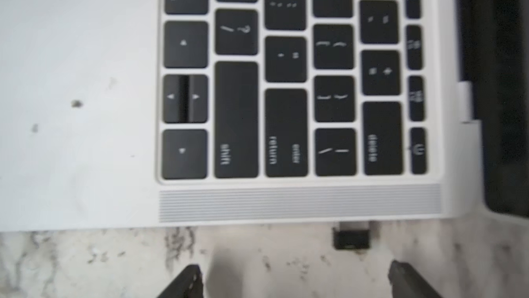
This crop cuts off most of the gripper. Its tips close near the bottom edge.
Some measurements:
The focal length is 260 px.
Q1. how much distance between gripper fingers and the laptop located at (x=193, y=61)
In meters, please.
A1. roughly 0.084 meters

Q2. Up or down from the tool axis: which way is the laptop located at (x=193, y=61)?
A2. up

